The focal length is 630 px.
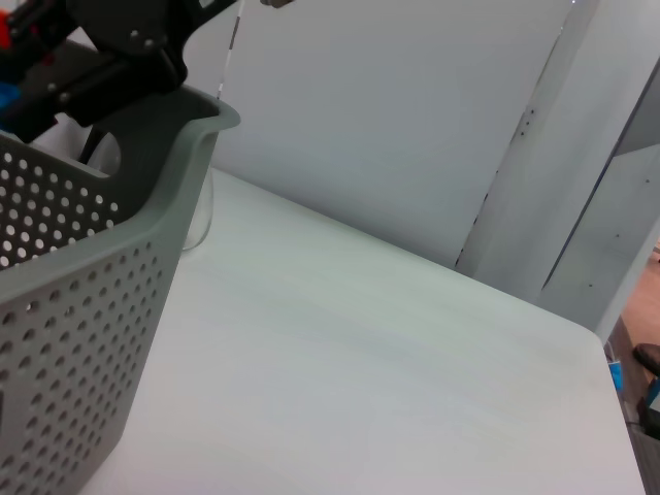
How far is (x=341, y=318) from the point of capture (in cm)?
58.1

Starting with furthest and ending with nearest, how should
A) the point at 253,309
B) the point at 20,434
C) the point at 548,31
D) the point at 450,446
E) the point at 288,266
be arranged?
the point at 548,31, the point at 288,266, the point at 253,309, the point at 450,446, the point at 20,434

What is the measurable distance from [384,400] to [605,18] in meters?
0.58

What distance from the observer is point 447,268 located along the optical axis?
82.2 centimetres

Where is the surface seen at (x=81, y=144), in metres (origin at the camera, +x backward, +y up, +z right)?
(-0.658, 0.111, -0.250)

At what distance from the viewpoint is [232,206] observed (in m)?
0.76

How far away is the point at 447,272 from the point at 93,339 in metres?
0.61

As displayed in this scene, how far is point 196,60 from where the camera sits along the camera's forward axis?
85.8cm

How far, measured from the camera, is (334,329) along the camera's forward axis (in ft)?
1.82

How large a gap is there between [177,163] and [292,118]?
637mm

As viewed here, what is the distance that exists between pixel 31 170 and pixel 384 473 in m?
0.28

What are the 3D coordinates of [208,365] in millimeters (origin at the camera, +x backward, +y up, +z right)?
(-440, -80, -80)

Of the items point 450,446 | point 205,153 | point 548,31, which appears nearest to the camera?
point 205,153

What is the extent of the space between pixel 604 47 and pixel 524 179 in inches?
7.40

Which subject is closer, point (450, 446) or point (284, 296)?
point (450, 446)

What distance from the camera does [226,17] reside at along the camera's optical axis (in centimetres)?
84.0

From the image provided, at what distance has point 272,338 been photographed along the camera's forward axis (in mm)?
504

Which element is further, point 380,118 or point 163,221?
point 380,118

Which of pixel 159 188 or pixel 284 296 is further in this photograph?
pixel 284 296

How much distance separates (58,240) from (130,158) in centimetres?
7.1

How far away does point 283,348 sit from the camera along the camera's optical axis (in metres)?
0.50

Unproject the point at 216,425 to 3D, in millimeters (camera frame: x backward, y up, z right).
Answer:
(-386, -107, -65)

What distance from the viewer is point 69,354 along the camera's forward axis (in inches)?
8.93
